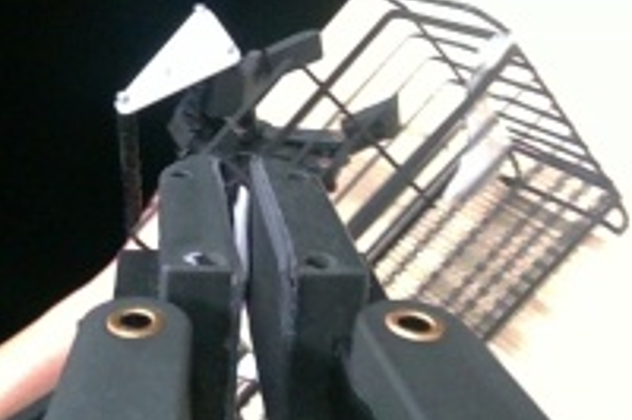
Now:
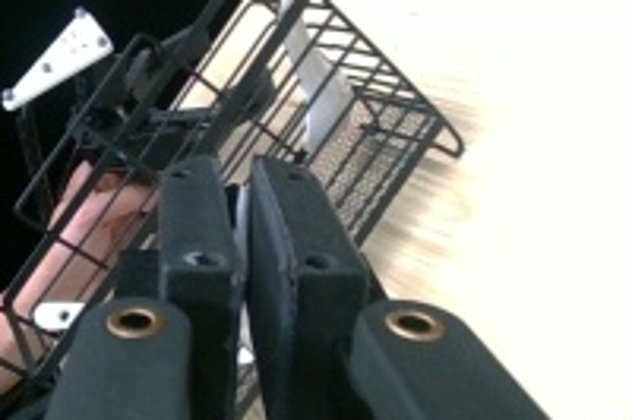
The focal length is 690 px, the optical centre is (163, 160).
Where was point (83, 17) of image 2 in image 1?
[205, 16]
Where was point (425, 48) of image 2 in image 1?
[581, 98]
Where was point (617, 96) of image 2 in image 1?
out of view
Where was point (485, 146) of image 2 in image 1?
out of view
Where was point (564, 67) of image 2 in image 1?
out of view
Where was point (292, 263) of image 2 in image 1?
on the gripper
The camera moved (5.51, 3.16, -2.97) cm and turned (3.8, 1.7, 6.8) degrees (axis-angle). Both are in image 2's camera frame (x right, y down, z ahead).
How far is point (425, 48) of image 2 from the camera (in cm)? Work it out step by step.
Same point in image 1: (581, 98)
Lens distortion: small
With the camera's turn undone = (581, 98) rotated by (-3.8, -1.7, -6.8) degrees = (544, 98)
Disparity in x = 544 − 425 = 119 px
Pixels from centre = 544 − 163 = 381 px
Depth = (focal length × move right − pixels from centre × move ahead) ÷ disparity = (690 × 5.51 − 381 × (-2.97)) ÷ 119 = (3801.9 − (-1131.57)) ÷ 119 = 4933.47 ÷ 119 = 41.5 cm
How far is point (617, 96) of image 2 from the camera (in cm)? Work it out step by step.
Same point in image 1: out of view, so can't triangulate
Depth by eye ≈ 29.3 cm
